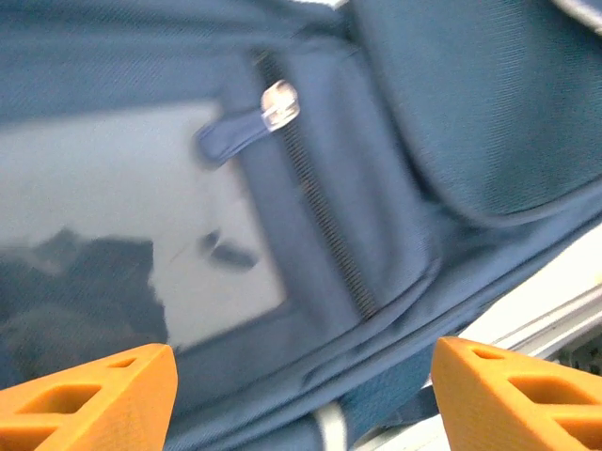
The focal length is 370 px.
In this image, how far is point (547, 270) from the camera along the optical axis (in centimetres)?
35.5

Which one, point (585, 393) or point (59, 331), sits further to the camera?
point (59, 331)

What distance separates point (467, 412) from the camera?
0.249ft

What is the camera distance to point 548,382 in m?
0.07

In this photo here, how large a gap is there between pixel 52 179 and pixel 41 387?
0.391ft

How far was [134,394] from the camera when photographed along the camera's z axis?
0.07m

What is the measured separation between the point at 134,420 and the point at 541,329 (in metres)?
0.38

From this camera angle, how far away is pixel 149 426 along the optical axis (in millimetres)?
80

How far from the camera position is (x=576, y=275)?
377 millimetres

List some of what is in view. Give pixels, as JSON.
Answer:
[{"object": "clear window", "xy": [132, 225]}]

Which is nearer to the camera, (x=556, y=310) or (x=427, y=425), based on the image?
(x=427, y=425)

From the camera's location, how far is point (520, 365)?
0.241ft

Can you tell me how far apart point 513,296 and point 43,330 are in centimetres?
34.9

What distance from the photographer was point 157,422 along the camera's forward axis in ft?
0.28

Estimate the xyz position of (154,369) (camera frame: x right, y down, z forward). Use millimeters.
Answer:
(-33, 34, 83)

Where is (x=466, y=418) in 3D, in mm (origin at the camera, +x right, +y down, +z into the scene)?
(36, 41, 77)

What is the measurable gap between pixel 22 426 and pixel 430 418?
279 mm

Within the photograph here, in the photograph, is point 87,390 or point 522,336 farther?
point 522,336
